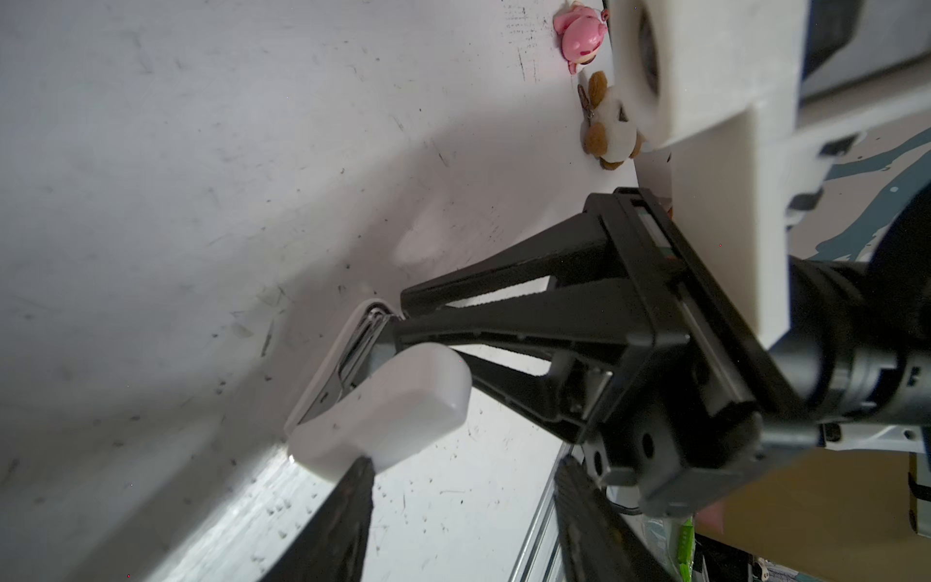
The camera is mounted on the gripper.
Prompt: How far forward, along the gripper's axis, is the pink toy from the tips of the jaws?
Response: Around 29 cm to go.

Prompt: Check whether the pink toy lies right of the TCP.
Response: yes

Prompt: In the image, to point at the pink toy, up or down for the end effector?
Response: Up, as the camera sees it.

